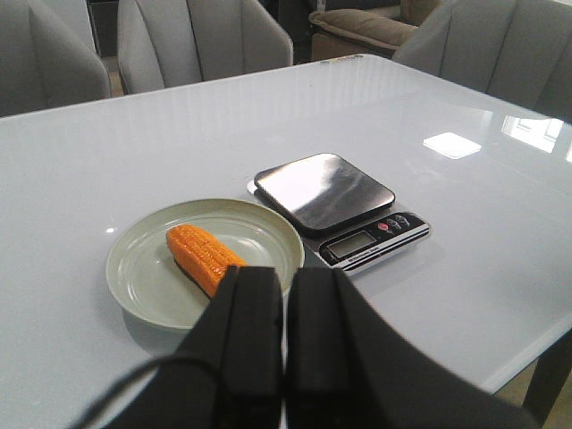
1. Roughly how far is pixel (183, 259) from pixel (43, 103) in the actual scene, in m? Answer in a sentence.
It comes to 0.804 metres.
2. Does pixel (351, 336) appear closer to the camera than pixel (183, 259) in this picture?
Yes
3. distance from camera to pixel (373, 157), in m? Tell me briefly.
0.698 metres.
